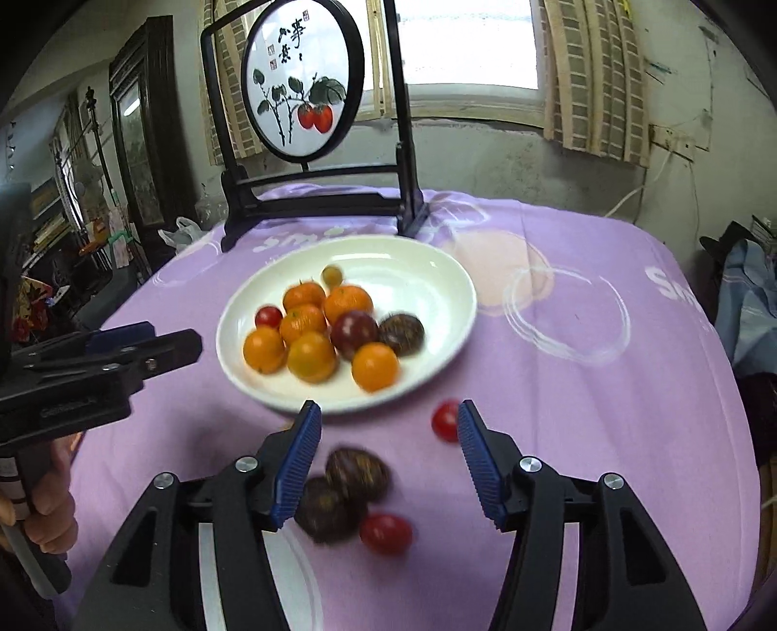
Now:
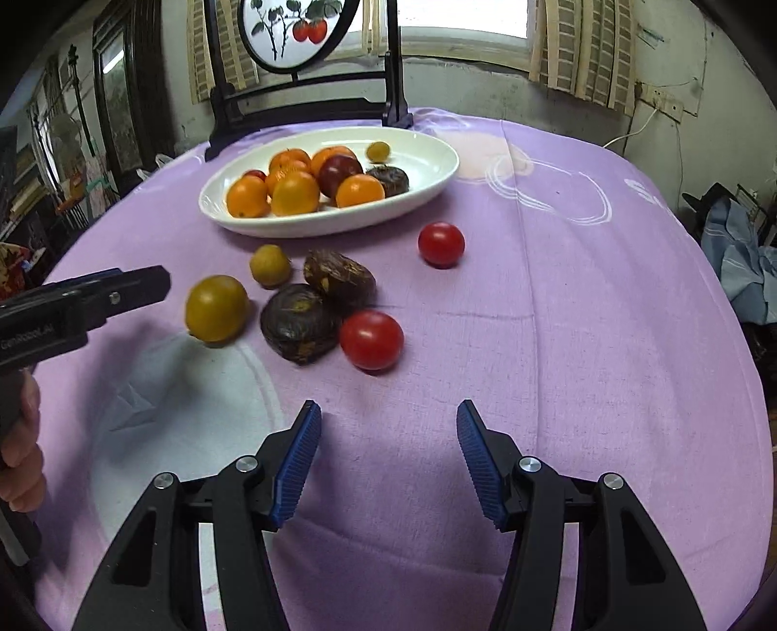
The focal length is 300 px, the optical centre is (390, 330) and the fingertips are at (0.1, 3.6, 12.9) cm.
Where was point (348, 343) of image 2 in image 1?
[365, 540]
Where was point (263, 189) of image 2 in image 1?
[279, 339]
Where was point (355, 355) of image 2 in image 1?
[371, 544]
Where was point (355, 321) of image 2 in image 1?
[372, 522]
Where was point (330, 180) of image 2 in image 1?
[344, 341]
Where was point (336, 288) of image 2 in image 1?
[354, 493]
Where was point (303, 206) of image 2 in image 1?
[319, 372]
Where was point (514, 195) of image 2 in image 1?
[531, 336]
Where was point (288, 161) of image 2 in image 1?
[302, 303]
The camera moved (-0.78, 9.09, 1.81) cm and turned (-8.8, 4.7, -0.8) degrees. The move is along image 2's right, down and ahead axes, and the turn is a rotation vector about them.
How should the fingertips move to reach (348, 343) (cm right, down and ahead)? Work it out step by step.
Same point in image 1: (365, 540)
Lens distortion: too large to triangulate
Depth by eye: about 13.8 cm
Right of the camera = (x - centre x) * depth / focal length = (348 - 390) * 13.8 / 300 = -1.9 cm
Down from the camera = (y - centre y) * depth / focal length = (343 - 330) * 13.8 / 300 = 0.6 cm
From the fingertips = (right, down, depth) - fingertips = (-1.9, 0.6, 13.8) - (0.1, 3.6, 12.9) = (-2.0, -3.0, 0.9) cm
Between the fingers? no
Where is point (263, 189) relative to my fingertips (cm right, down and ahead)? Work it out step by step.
Same point in image 1: (279, 339)
Lens distortion: too large to triangulate
Depth by eye: about 21.4 cm
Right of the camera: about -10.5 cm
Down from the camera: about -11.8 cm
From the fingertips = (right, down, depth) - fingertips = (-10.5, -11.8, 21.4) - (0.1, 3.6, 12.9) = (-10.6, -15.4, 8.5) cm
Between the fingers? no
